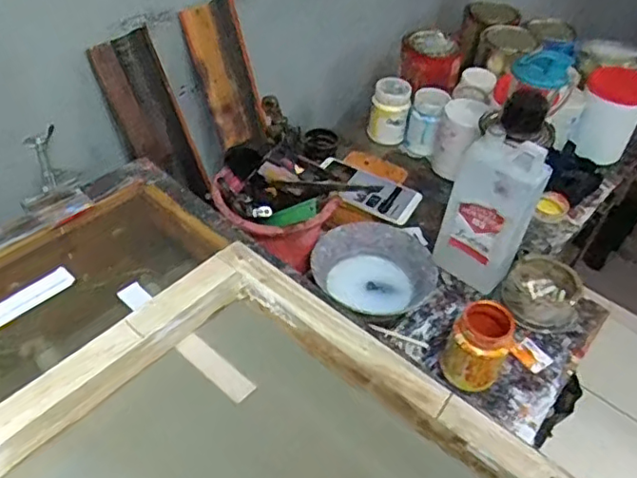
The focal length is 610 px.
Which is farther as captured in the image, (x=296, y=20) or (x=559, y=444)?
(x=559, y=444)

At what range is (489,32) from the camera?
1.097 m

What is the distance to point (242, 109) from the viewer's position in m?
0.883

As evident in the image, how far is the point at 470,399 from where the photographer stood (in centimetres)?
70.9

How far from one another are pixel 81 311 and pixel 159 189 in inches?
7.12

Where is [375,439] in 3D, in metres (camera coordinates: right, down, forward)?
(0.047, 0.166, 0.500)

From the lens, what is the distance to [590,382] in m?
1.623

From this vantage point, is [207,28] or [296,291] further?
[207,28]

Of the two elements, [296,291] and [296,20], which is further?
[296,20]

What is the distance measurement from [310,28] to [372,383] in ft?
2.395

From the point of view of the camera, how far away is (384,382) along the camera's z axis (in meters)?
0.502

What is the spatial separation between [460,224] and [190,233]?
344mm

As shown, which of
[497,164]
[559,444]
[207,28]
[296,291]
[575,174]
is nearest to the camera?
[296,291]

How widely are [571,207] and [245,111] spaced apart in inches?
21.03

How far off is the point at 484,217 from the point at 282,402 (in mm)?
376

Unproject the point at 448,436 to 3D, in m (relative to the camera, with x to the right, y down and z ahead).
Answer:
(0.103, 0.157, 0.481)

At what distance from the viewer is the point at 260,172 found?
0.730 meters

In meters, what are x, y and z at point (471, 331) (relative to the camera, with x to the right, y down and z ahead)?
(0.165, 0.100, 0.657)

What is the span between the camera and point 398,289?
78.5 cm

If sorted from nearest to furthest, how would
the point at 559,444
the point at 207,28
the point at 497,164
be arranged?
the point at 497,164 → the point at 207,28 → the point at 559,444

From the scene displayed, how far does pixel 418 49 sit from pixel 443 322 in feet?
1.700

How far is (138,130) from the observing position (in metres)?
0.764

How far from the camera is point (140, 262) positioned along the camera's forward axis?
0.755 meters
